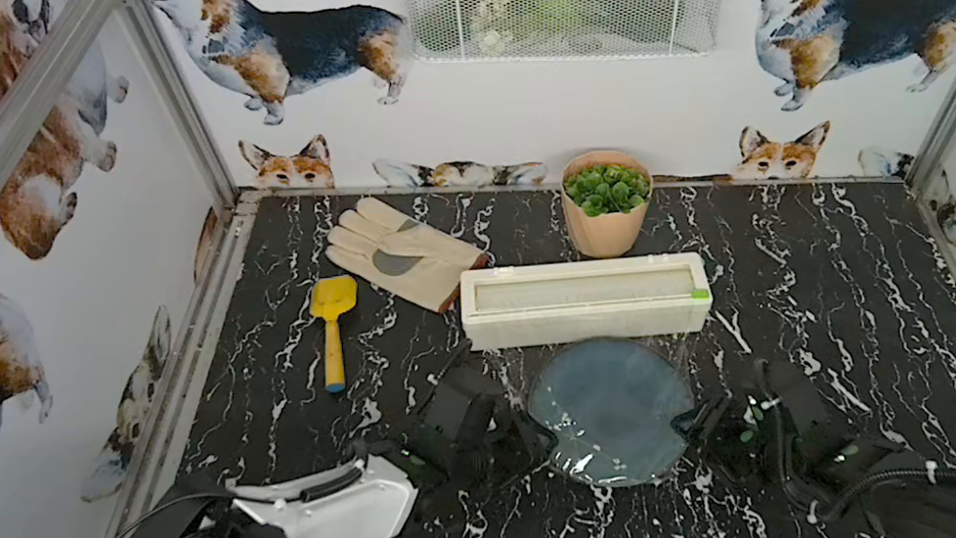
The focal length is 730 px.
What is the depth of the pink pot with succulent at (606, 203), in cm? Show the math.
Edges: (562, 203), (649, 203)
True size: about 12.4 cm
Size in the image = 649 - 562 = 87 px
Depth = focal length * true size / size in the image = 730 * 12.4 / 87 = 104.0 cm
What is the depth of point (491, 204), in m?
1.224
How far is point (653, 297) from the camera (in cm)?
100.9
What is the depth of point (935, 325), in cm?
106.4
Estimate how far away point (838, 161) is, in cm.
126.5
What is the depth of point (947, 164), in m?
1.226
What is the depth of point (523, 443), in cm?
80.0
